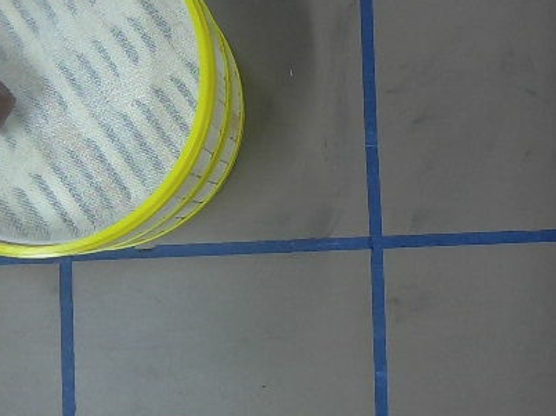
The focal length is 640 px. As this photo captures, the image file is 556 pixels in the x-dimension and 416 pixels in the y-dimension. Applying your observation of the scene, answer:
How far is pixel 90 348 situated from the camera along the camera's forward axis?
521 mm

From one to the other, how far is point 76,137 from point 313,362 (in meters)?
0.242

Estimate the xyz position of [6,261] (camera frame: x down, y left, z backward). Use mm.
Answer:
(42, 212, -529)

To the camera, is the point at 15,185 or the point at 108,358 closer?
the point at 15,185

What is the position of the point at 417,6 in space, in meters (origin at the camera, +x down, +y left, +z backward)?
(-0.161, -0.111, -0.500)

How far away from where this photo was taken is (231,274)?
51.2 cm

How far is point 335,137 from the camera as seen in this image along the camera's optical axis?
50.5 cm

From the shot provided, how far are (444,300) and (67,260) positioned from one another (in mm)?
299

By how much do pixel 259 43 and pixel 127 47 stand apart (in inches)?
4.64

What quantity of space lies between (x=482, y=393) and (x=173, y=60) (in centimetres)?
34.0

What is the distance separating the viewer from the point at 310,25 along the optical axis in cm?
50.8

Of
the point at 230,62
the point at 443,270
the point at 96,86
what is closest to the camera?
the point at 96,86

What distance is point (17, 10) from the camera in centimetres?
43.9

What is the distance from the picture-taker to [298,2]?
0.509 metres

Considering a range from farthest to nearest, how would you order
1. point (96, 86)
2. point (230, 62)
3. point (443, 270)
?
point (443, 270) > point (230, 62) > point (96, 86)

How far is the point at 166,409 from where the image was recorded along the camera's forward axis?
0.515 m

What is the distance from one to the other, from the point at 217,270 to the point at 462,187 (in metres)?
0.205

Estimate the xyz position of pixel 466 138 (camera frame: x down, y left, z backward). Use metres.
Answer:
(-0.055, -0.150, -0.496)

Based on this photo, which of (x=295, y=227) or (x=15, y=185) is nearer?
(x=15, y=185)

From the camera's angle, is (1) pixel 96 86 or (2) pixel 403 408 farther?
(2) pixel 403 408

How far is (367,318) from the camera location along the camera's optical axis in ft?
1.645

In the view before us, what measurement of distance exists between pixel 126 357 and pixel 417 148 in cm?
28.2

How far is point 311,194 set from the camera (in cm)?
50.7
